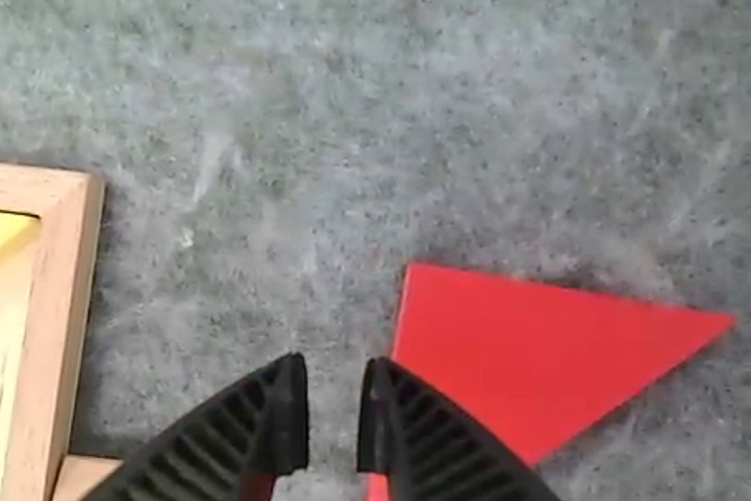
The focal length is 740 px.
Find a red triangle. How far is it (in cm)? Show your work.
Position in the image: (546, 344)
Edges: (542, 457), (570, 289)
Size in the image = sqrt((570 - 542)^2 + (457 - 289)^2) = 170 px
Real size: about 3.5 cm
Depth = focal length * real size / size in the image = 740 * 3.5 / 170 = 15.2 cm
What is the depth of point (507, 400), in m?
0.155
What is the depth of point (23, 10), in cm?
17.8
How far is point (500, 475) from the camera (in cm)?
9.8
